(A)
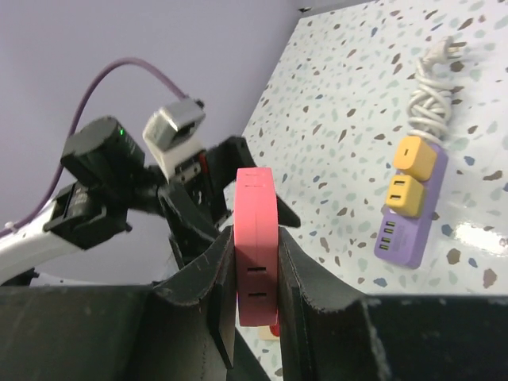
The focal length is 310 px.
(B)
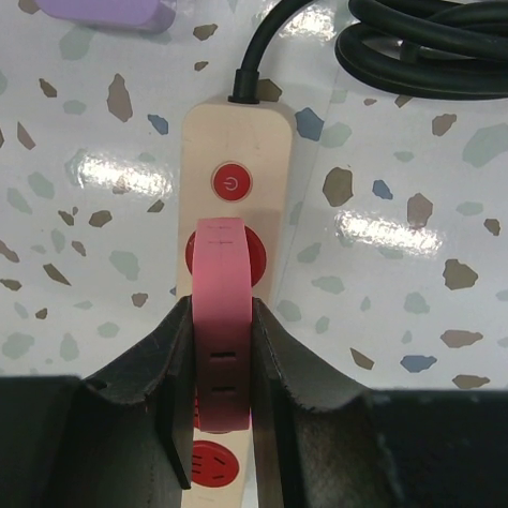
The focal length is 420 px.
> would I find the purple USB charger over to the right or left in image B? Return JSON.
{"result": "left"}
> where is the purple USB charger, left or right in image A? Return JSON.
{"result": "right"}
